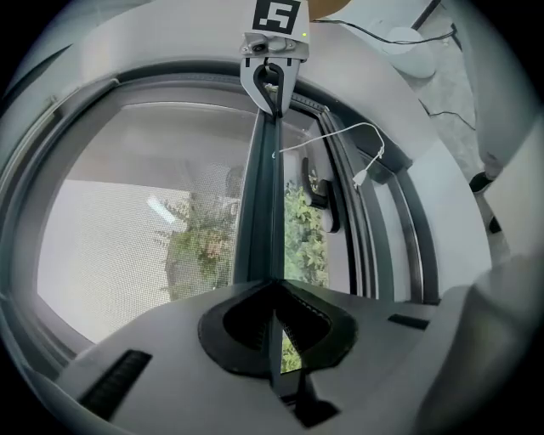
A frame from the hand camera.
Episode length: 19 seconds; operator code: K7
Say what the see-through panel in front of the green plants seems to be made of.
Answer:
Fine mesh or glass
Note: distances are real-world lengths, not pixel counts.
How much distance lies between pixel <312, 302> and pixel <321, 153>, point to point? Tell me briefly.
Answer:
Roughly 32.6cm.
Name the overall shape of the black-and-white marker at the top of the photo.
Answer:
Square
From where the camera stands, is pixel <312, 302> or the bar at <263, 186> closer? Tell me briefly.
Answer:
Pixel <312, 302> is closer to the camera.
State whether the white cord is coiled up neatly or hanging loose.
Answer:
Hanging loose
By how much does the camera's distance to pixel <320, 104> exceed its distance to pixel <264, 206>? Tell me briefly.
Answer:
Roughly 20.7cm.
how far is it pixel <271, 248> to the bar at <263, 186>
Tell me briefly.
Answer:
Looks like 6.5cm.
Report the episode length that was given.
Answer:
19 seconds
